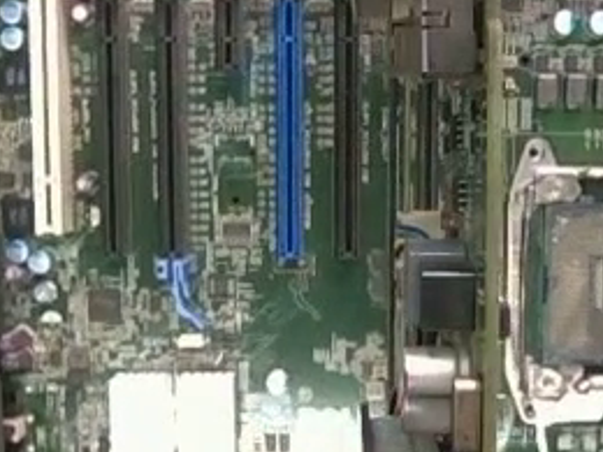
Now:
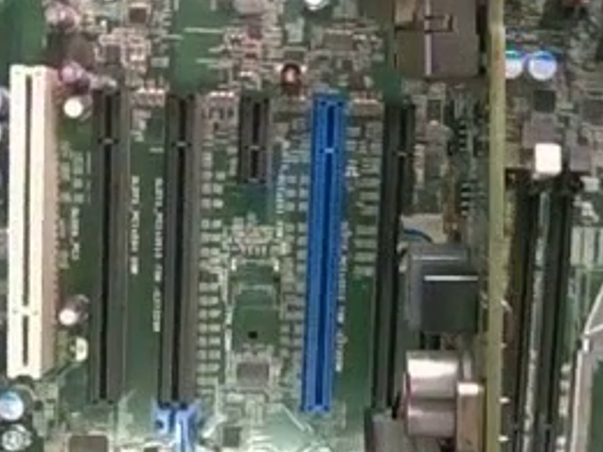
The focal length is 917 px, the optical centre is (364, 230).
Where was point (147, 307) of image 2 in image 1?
[147, 179]
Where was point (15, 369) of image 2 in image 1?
[41, 228]
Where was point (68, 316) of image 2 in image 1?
[83, 187]
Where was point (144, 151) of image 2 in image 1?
[139, 50]
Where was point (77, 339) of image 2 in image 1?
[91, 208]
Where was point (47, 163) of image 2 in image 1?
[61, 61]
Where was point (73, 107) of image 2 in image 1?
[79, 13]
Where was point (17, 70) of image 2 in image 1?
out of view
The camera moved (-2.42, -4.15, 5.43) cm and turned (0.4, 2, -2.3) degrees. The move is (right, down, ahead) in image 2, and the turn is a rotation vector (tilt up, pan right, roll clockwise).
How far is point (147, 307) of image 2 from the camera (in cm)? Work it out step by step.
Match in image 1: (147, 179)
Lens distortion: small
Without the rotation = (147, 179) rotated by (-0.4, -2, 2.3) degrees = (115, 176)
Disparity in y = 176 - 307 = -131 px
Pixels from centre = 176 - 230 = -54 px
Depth = (focal length * move down - pixels from centre * move ahead) / disparity = (917 * (-4.15) - (-54) * 5.43) / (-131) = (-3805.55 - (-293.22)) / (-131) = -3512.33 / (-131) = 26.8 cm
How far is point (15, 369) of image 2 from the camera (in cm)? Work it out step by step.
Match in image 1: (41, 228)
Lens distortion: small
Without the rotation = (41, 228) rotated by (-0.4, -2, 2.3) degrees = (5, 221)
Disparity in y = 221 - 369 = -148 px
Pixels from centre = 221 - 230 = -9 px
Depth = (focal length * move down - pixels from centre * move ahead) / disparity = (917 * (-4.15) - (-9) * 5.43) / (-148) = (-3805.55 - (-48.87)) / (-148) = -3756.68 / (-148) = 25.4 cm
